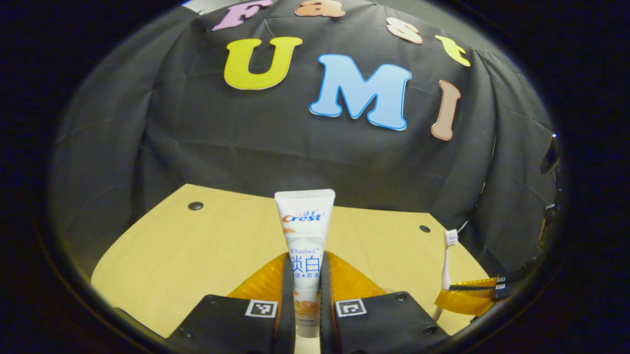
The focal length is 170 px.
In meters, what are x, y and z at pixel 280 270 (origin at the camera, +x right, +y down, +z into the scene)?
(-0.024, 0.078, 0.106)

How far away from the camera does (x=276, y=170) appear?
626 millimetres

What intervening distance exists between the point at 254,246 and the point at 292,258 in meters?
0.33

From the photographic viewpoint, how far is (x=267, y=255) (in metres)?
0.36

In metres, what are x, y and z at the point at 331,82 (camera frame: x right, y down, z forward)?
(0.063, -0.372, 0.508)

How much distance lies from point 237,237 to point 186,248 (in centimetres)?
14.7

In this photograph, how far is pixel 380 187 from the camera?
2.200 feet

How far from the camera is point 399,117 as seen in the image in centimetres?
54.6

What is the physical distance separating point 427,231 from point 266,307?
0.77m

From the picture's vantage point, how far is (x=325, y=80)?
0.51m

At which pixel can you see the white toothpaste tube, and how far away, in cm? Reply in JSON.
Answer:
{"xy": [306, 238], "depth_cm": 10.4}

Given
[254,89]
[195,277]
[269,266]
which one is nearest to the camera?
[269,266]

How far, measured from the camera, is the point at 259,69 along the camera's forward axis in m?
0.47

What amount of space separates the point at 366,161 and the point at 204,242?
612 mm

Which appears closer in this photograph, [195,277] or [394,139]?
[195,277]

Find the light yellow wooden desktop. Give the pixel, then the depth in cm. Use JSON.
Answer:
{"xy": [205, 248], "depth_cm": 32.2}

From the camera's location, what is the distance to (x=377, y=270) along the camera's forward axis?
0.37m

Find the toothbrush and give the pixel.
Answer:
[447,257]

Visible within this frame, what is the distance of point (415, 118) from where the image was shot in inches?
21.94

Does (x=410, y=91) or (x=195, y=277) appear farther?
(x=410, y=91)
